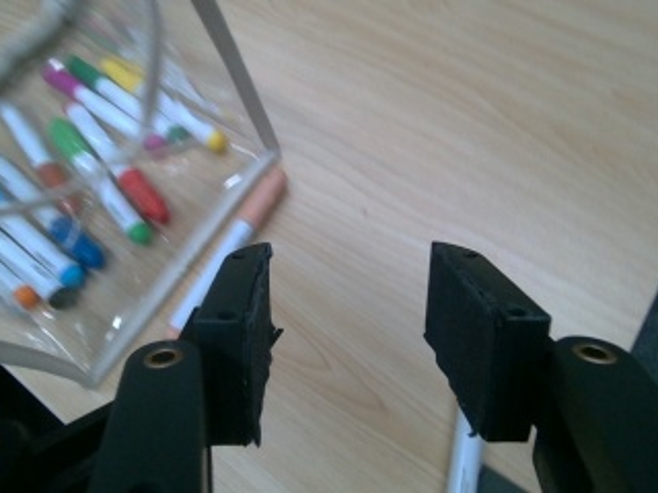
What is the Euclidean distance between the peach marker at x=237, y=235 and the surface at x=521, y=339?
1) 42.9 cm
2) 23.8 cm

2

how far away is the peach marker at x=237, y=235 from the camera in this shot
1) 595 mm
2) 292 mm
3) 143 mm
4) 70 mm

2

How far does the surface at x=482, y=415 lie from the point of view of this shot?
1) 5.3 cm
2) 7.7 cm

2

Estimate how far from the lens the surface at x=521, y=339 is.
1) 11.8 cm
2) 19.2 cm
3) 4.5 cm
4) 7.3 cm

4

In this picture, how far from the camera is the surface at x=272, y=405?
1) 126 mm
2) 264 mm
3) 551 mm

2

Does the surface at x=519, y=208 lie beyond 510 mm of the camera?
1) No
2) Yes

1

